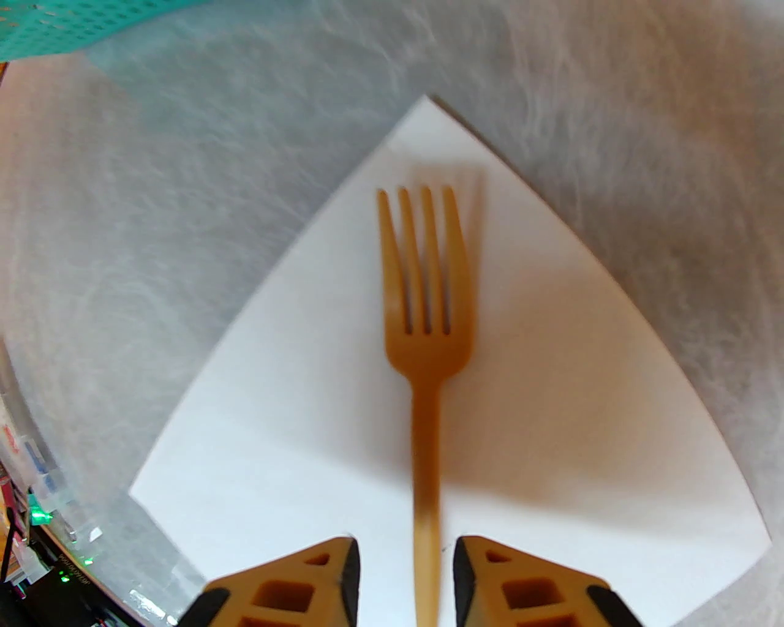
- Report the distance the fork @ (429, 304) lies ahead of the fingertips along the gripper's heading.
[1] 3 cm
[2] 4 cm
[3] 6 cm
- 2
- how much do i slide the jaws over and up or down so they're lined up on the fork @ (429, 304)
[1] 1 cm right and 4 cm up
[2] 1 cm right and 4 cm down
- 1
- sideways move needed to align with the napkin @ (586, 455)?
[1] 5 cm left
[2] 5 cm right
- 2
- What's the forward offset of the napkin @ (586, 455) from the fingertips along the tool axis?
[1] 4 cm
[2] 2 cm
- 2
